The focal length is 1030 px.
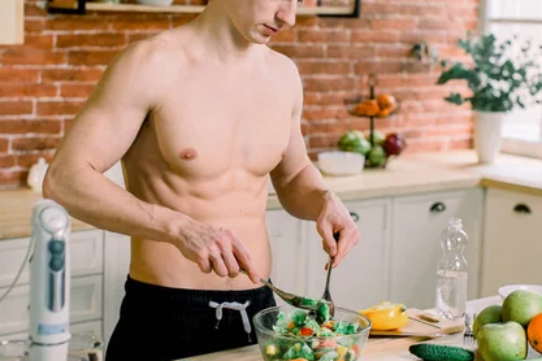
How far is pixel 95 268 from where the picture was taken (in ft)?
11.7

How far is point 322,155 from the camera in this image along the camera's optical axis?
14.6 ft

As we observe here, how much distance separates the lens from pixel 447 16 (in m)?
5.17

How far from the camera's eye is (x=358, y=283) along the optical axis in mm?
4257

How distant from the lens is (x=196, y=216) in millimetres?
2480

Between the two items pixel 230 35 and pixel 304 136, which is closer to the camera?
pixel 230 35

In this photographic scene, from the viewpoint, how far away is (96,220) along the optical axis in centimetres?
224

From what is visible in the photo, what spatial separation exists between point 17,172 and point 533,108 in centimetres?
254

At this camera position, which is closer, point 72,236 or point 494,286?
point 72,236

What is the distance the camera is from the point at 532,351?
228cm

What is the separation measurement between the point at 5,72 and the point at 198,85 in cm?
165

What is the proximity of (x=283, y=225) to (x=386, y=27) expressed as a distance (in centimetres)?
146

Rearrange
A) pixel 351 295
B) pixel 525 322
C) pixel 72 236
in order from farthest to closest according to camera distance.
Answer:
pixel 351 295
pixel 72 236
pixel 525 322

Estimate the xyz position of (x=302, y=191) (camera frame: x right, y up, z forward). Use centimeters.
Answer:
(8, -3, 268)

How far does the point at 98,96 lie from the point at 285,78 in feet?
1.83

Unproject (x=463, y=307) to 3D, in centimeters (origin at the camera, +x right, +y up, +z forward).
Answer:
(47, -31, 252)

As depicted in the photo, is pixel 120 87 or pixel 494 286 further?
pixel 494 286

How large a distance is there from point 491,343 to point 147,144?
0.91 meters

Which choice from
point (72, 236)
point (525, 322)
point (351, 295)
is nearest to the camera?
point (525, 322)

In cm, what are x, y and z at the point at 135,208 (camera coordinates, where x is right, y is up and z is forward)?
(-29, -6, 218)

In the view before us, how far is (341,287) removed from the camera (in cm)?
421

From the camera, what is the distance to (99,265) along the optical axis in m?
3.57

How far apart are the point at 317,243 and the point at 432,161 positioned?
1074mm
